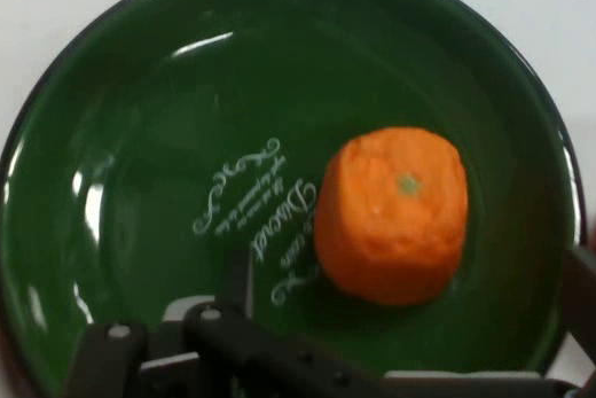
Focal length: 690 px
Estimate the real-world distance between the orange fruit @ [393, 213] and the glossy green plate @ [149, 151]. Measure in centimetres.
11.5 cm

Could a parallel gripper set to 4 cm close around the orange fruit @ [393, 213]? (yes/no)
no

Camera distance of the glossy green plate @ [149, 151]? Measure in centimetres.
29.7 cm

